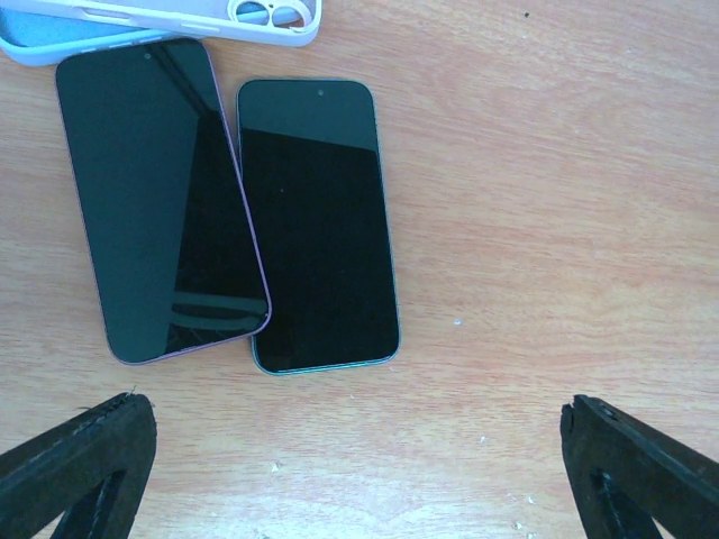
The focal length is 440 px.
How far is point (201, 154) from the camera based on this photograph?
0.20 metres

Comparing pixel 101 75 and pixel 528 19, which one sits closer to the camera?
pixel 101 75

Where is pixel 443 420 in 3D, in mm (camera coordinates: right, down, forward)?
(44, 78, 221)

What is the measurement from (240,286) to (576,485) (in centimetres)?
14.9

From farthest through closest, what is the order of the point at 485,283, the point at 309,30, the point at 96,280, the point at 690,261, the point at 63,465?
the point at 690,261 → the point at 485,283 → the point at 309,30 → the point at 96,280 → the point at 63,465

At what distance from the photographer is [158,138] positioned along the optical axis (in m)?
0.20

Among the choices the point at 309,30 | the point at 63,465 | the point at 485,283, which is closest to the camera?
the point at 63,465

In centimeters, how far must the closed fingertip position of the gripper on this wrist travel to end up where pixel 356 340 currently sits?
11.5

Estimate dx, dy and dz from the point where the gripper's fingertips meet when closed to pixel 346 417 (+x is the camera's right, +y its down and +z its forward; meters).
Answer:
(-0.005, 0.039, 0.115)

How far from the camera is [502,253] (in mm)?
246

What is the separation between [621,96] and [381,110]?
169 millimetres

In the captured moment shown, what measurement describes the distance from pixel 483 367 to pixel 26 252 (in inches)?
8.80

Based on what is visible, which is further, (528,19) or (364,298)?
(528,19)

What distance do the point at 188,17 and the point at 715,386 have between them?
0.36 m

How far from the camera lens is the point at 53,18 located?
202 mm

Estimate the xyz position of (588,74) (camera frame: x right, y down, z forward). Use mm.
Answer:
(151, -125, 284)

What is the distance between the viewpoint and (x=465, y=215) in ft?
0.80

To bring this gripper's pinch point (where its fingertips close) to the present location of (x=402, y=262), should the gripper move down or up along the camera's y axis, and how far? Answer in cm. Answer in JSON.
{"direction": "up", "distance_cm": 3.6}

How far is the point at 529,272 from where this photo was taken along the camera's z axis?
9.77 inches

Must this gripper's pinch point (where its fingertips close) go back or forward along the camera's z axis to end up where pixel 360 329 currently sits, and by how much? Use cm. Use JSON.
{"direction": "forward", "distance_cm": 11.6}

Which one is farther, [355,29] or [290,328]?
[355,29]

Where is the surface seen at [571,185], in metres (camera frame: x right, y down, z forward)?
(0.131, -0.049, 0.265)

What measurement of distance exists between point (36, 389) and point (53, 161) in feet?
0.33

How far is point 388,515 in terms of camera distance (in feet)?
0.68

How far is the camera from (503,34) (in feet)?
0.90

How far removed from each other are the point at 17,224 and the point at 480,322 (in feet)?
0.74

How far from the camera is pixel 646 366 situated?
0.839 feet
